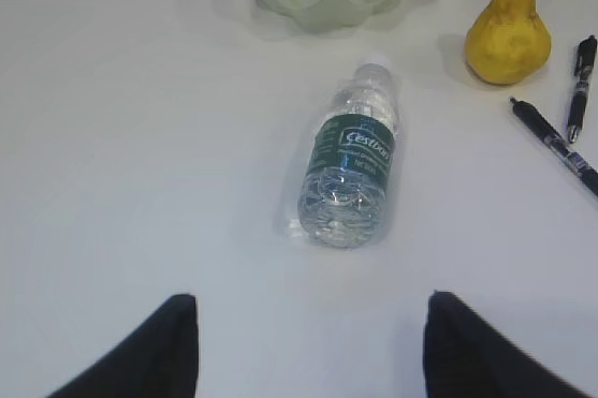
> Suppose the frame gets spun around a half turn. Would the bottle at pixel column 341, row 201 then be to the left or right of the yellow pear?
right
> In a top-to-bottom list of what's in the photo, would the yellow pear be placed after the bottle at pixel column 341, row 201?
no
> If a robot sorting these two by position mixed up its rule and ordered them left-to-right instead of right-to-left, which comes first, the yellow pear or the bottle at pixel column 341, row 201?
the bottle
